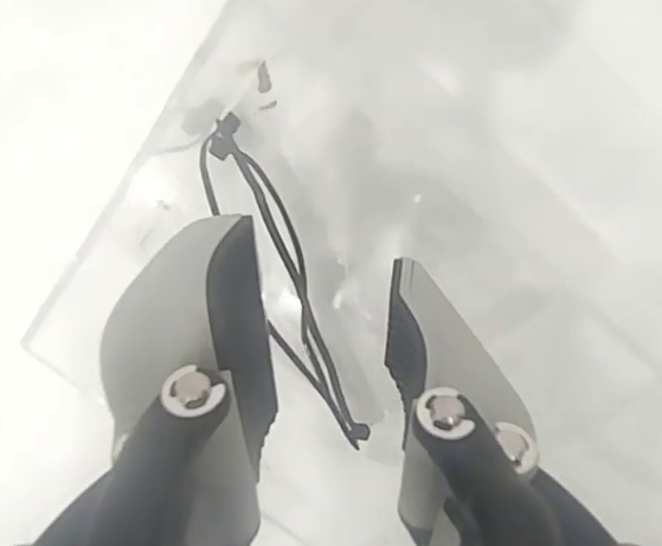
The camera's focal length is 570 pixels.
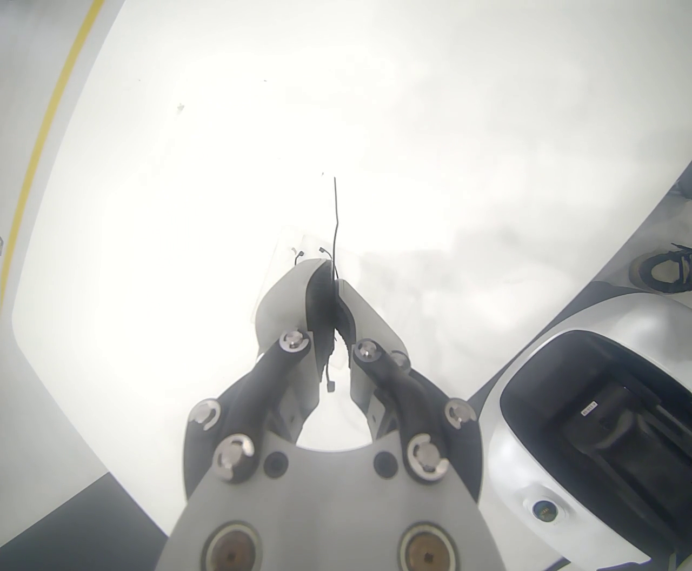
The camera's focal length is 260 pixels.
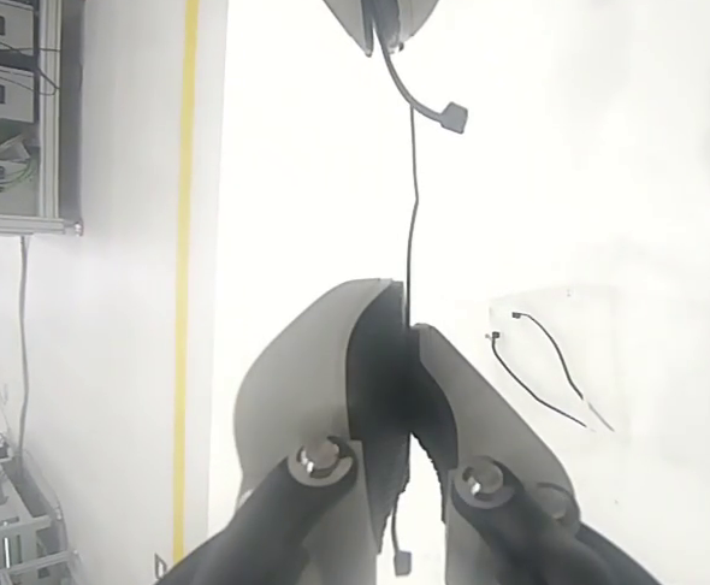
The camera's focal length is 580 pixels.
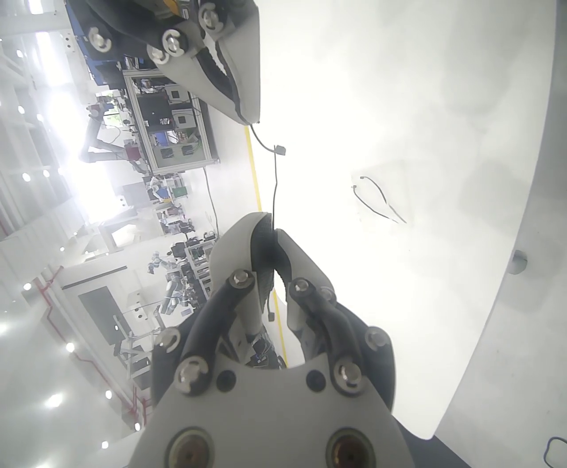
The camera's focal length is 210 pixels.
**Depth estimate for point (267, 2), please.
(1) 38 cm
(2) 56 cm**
1

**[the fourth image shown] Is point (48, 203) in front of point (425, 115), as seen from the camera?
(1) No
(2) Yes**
1

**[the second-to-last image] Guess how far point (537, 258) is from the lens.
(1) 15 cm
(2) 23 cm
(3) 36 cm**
3

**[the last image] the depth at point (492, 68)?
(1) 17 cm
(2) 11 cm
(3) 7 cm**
1

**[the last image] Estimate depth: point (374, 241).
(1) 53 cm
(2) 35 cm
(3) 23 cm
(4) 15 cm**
2

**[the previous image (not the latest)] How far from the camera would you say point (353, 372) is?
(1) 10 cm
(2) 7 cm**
1

